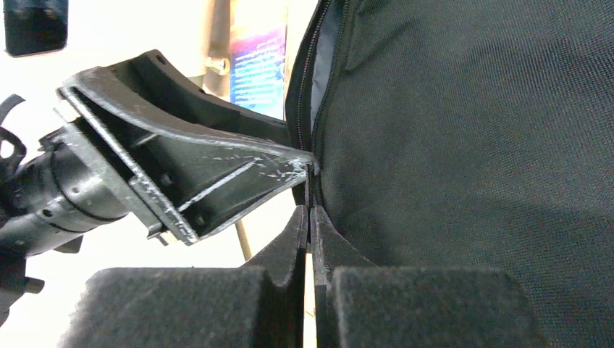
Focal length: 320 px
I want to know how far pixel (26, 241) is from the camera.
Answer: 7.6 inches
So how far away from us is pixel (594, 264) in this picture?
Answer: 4.8 inches
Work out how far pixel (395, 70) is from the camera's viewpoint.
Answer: 7.4 inches
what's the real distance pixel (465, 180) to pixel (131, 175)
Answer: 6.7 inches
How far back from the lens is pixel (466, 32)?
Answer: 6.5 inches
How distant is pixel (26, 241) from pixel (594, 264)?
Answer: 11.7 inches
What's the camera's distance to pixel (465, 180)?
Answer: 6.3 inches
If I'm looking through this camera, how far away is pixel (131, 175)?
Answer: 6.4 inches
